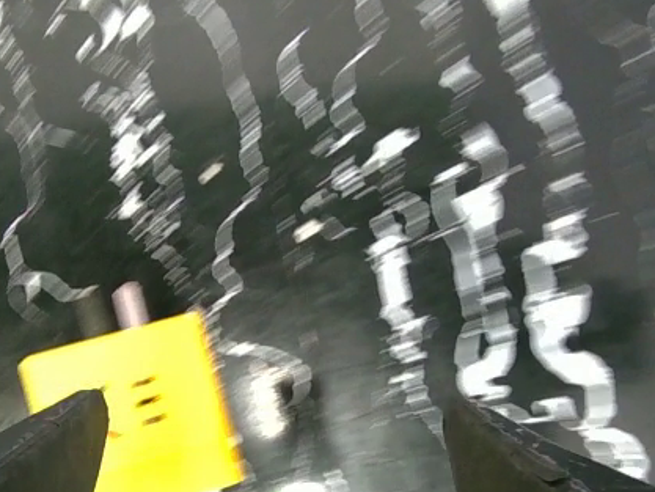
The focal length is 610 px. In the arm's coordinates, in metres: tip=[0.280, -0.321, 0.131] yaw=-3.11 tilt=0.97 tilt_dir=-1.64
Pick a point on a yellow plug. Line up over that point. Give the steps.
Yellow plug: pixel (171, 451)
Going straight down, the gripper lands at: (236, 407)
Offset right in the picture ≈ -0.025 m
Offset up in the picture ≈ -0.013 m
Picture right, in the arm's axes = (cos(yaw), sin(yaw)) = (cos(-3.11), sin(-3.11)) = (-1.000, -0.032)
Picture up, in the arm's axes = (-sin(yaw), cos(yaw)) = (0.032, -1.000)
Move = offset right × picture right + offset up × picture up = -0.025 × (-1.000, -0.032) + (-0.013) × (0.032, -1.000) = (0.025, 0.014) m
Goal = tip + move = (0.280, -0.321) + (0.025, 0.014) = (0.305, -0.307) m
Length of the move = √(0.025² + 0.014²) = 0.029 m
Already lined up (within 0.02 m)? 0.029 ≥ 0.02, so no
